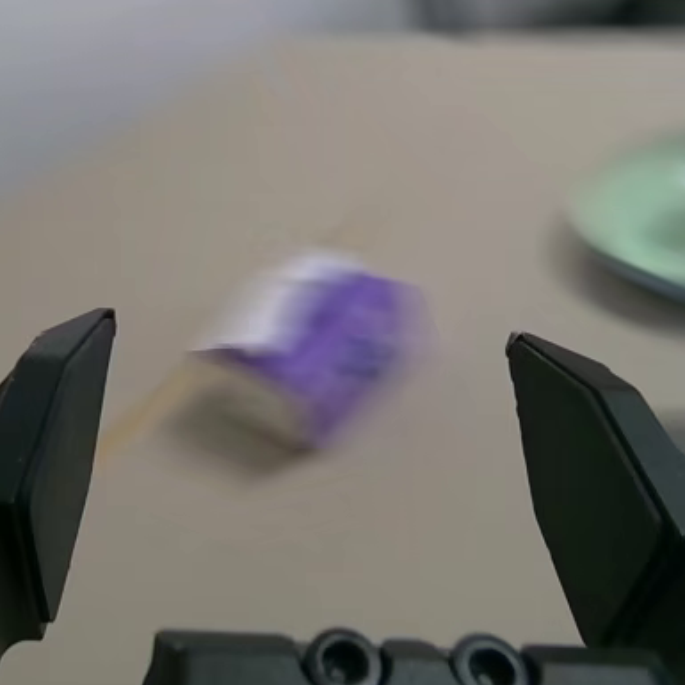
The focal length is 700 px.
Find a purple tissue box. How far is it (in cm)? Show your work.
Pixel: (306, 346)
Endpoints: (243, 422), (367, 273)
Span in pixels = √((367 - 243)² + (422 - 273)²) = 194 px
Physical span ≈ 13.4 cm
Distance = focal length × physical span / span in pixels = 700 × 13.4 / 194 = 48.4 cm
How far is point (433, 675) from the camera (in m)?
0.063
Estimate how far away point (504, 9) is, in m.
1.558
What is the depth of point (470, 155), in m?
0.696
